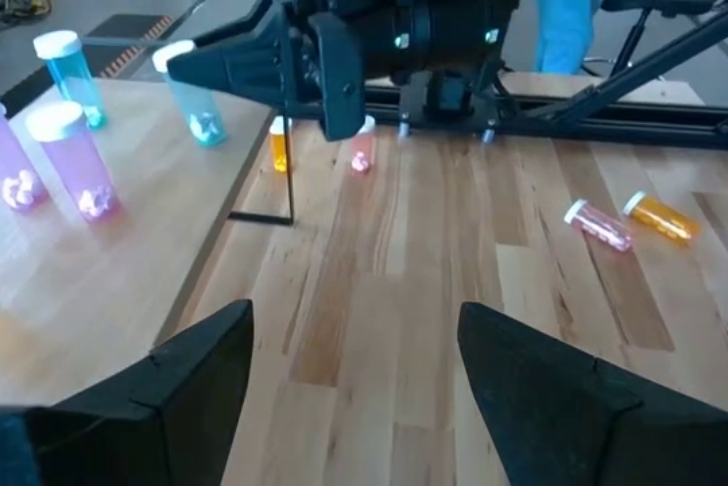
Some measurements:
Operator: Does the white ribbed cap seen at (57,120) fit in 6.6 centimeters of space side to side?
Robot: yes
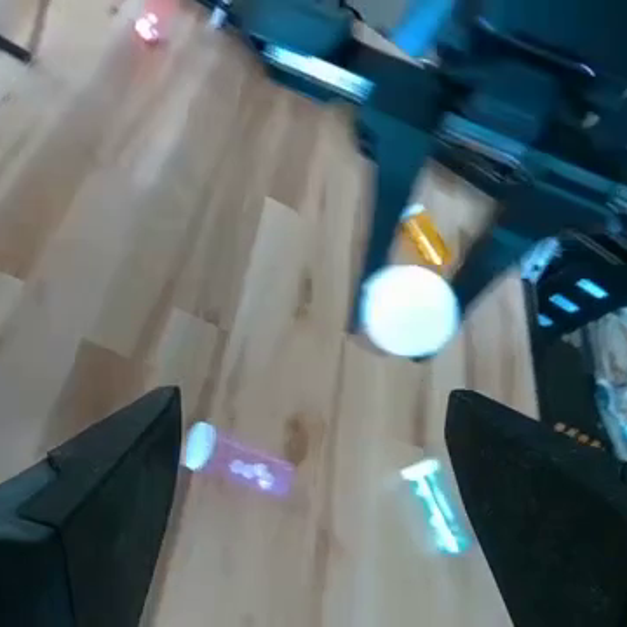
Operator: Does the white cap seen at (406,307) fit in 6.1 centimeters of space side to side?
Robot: yes
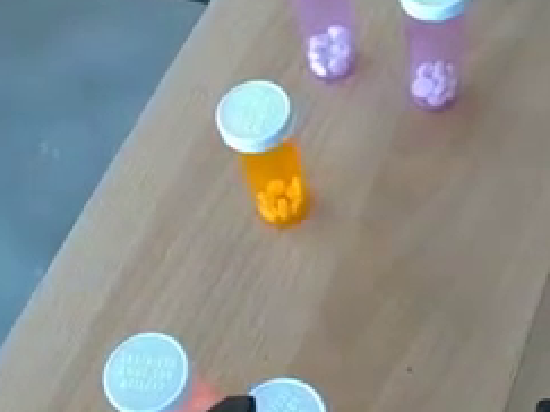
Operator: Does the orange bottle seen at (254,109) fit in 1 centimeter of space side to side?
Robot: no
